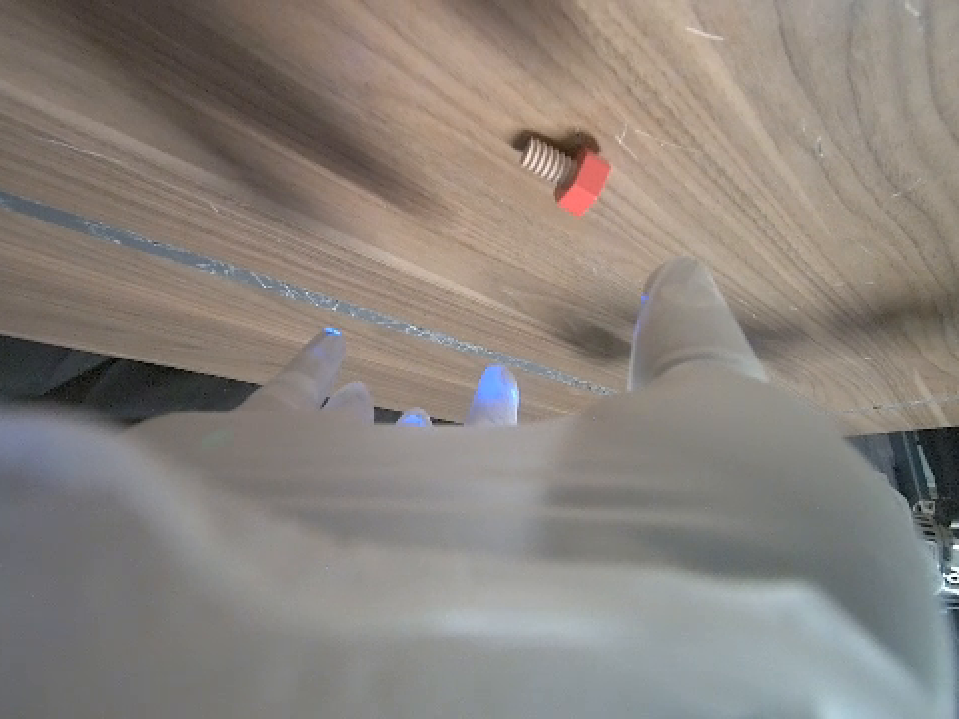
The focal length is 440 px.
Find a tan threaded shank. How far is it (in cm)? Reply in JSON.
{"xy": [548, 160], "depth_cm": 18.3}
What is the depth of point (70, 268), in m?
0.292
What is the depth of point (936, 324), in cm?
34.4
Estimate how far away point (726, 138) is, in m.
0.181
